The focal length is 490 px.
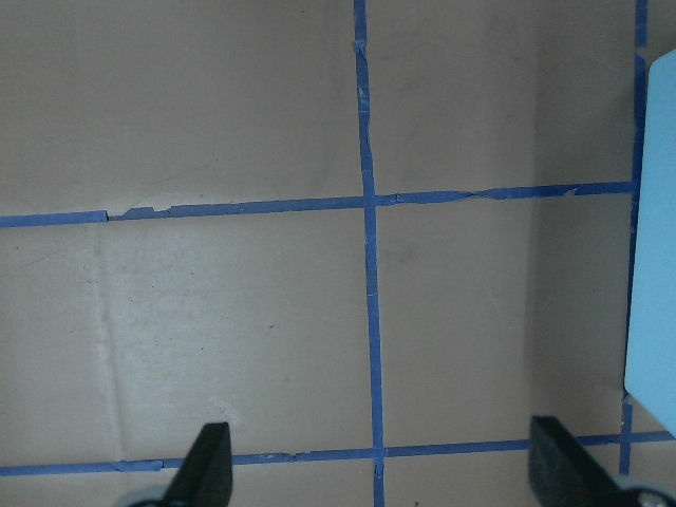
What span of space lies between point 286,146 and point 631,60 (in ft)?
0.99

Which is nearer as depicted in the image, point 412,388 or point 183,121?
point 183,121

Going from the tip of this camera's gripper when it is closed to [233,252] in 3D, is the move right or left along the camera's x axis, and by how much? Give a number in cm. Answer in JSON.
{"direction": "left", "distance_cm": 10.7}

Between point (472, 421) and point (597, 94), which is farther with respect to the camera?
point (472, 421)

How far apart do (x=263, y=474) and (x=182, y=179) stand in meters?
0.29

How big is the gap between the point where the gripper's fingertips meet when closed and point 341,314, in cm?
28.9

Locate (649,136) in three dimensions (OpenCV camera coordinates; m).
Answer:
(0.263, -0.100, 0.417)

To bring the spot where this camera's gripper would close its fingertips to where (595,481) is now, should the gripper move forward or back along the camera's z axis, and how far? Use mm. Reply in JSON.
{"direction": "back", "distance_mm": 50}

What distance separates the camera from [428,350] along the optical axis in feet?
1.49

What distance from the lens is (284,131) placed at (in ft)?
1.39

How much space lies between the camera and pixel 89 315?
447 millimetres

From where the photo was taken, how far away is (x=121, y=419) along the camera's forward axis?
46.3 centimetres

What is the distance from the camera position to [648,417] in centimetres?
46.6

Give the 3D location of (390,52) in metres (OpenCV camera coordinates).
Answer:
(0.042, -0.170, 0.414)

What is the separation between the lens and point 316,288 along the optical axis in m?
0.45

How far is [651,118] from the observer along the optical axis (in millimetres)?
413

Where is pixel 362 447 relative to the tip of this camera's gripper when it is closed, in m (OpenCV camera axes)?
(0.010, 0.128, 0.310)

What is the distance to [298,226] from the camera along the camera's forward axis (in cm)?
43.6

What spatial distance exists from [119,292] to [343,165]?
23.2cm

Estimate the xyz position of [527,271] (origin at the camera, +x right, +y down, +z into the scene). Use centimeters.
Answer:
(16.9, 1.7, 44.5)

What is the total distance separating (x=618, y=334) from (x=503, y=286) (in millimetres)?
119

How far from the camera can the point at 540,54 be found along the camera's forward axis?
1.363 feet

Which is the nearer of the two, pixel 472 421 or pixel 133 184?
pixel 133 184

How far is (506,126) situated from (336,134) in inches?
5.79

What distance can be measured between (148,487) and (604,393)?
0.45m
